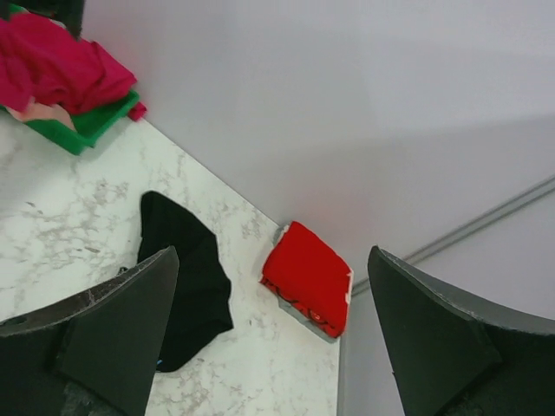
Of the two, the surface at (497,270) and the surface at (388,323), which is closest to the camera? the surface at (388,323)
what depth is the surface at (396,378) at about 11.6 cm
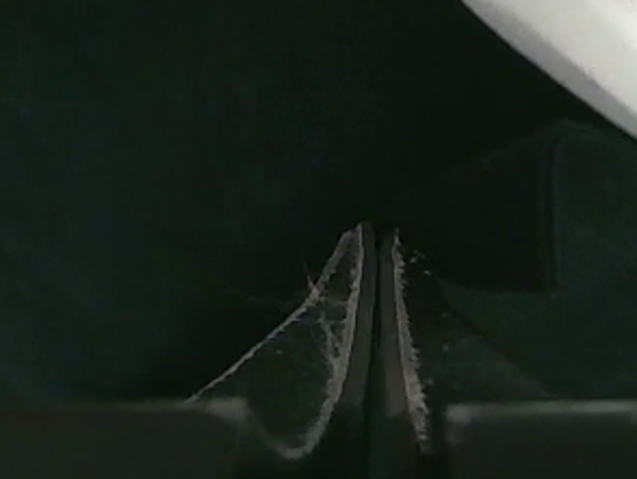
what depth is the surface at (341,395) at about 8.2 cm
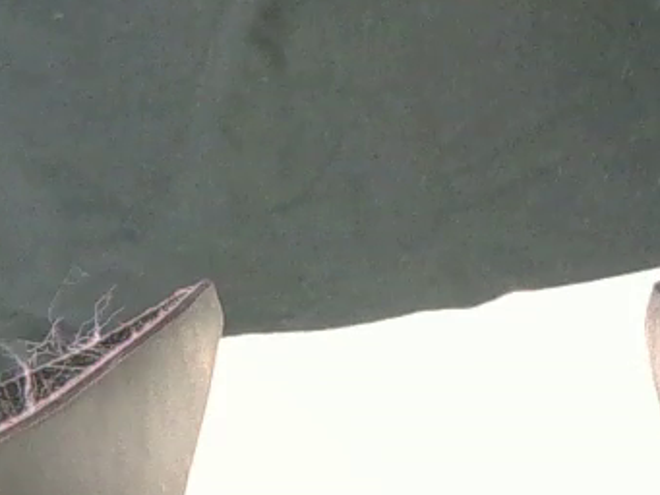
what depth is the surface at (270,385) at about 33.3 cm
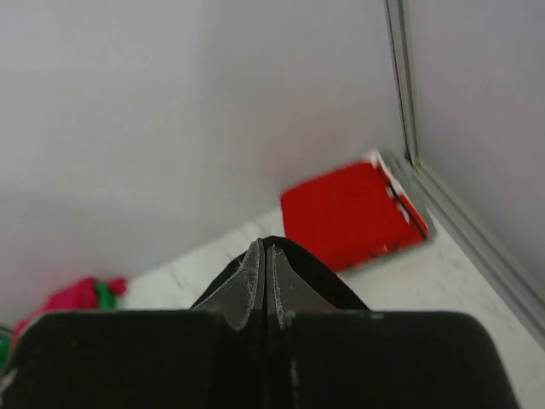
what depth is the surface at (67,86) at about 53.5 cm
